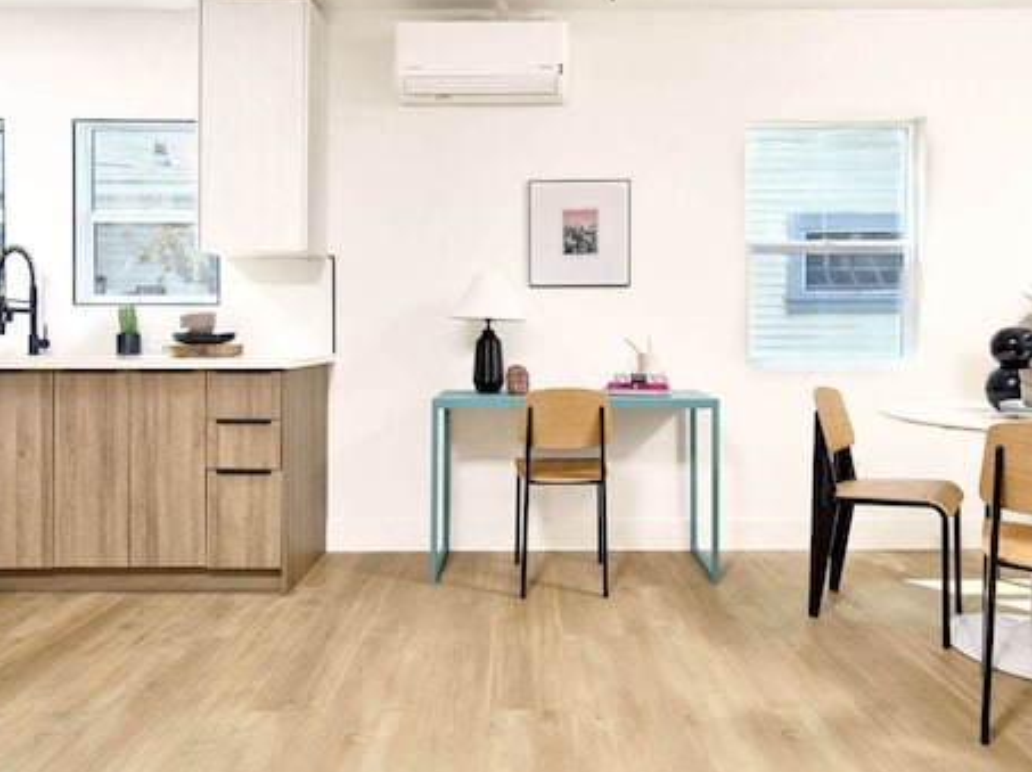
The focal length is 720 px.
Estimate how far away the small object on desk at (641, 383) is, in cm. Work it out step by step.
Endpoints: (605, 384), (670, 384)
Real size ≈ 30.1 cm
Size in pixels = 670 - 605 = 65 px
Depth = focal length * real size / size in pixels = 720 * 30.1 / 65 = 333.4 cm
